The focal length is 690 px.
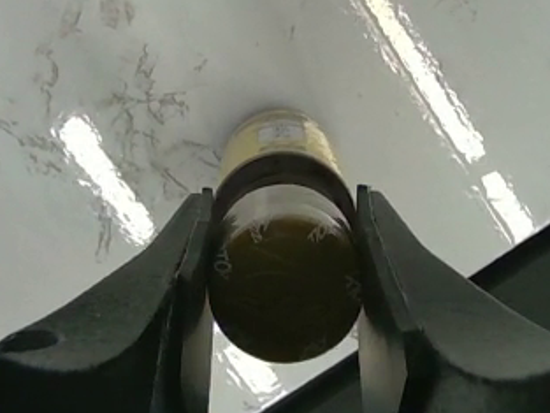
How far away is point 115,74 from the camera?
10.32 inches

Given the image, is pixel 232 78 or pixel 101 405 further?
pixel 232 78

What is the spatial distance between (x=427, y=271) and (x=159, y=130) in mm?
185

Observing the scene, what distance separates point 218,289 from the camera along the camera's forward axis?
130mm

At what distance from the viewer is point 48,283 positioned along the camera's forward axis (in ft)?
0.917

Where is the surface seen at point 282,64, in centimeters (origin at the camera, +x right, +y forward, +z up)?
(0.3, 26.5, 5.6)

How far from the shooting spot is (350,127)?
272mm

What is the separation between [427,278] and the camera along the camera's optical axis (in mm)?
98

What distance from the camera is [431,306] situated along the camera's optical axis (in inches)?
3.49

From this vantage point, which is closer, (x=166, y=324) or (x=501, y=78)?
(x=166, y=324)

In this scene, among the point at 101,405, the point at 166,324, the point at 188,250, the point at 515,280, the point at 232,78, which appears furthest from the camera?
the point at 515,280

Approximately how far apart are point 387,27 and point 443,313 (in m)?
0.198

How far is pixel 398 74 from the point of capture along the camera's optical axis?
0.882 feet

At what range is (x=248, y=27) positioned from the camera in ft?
0.856

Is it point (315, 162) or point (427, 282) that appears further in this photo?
point (315, 162)

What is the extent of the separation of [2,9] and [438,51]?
16.8cm

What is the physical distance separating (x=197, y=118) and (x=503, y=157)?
12.5 centimetres

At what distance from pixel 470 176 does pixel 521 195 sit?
2.4 centimetres

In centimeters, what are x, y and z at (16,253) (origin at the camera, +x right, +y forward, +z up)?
(-10.1, 27.6, -1.8)

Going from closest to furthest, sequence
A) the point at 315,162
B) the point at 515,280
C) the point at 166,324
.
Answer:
1. the point at 166,324
2. the point at 315,162
3. the point at 515,280

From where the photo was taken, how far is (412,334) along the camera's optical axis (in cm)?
8.3

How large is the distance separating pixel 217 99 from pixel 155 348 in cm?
19.0

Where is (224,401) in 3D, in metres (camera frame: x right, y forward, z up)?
(-0.021, 0.296, -0.080)
